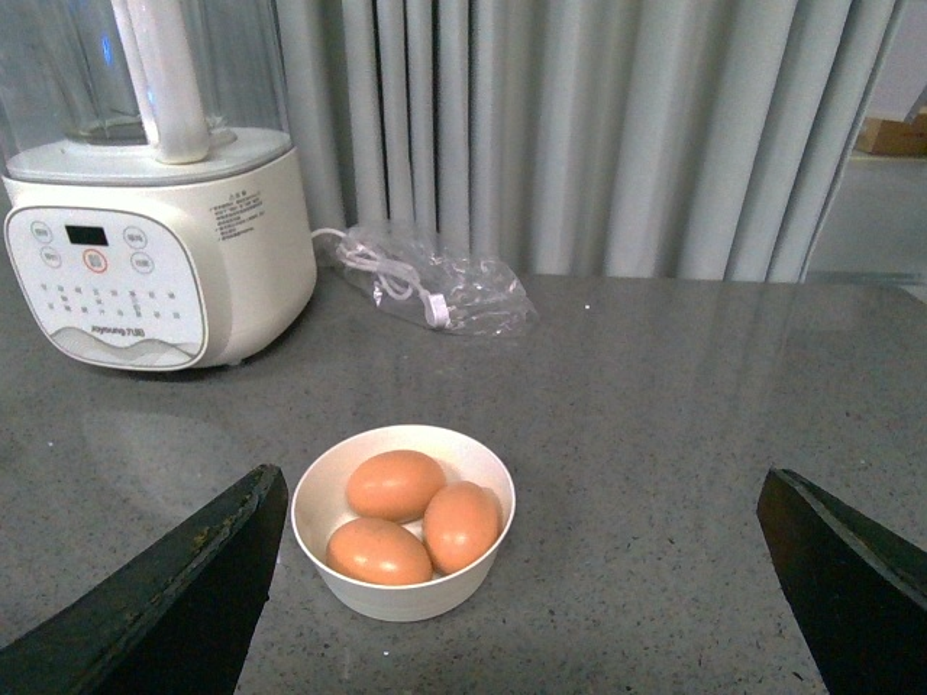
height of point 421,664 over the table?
0.0 inches
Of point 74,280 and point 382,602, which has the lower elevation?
point 382,602
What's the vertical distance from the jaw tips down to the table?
7.8 inches
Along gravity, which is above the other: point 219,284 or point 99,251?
point 99,251
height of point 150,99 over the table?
8.8 inches
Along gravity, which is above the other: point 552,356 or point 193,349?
point 193,349
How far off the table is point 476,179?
4.6 inches
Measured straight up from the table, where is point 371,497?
1.3 inches
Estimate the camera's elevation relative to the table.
10.6 inches
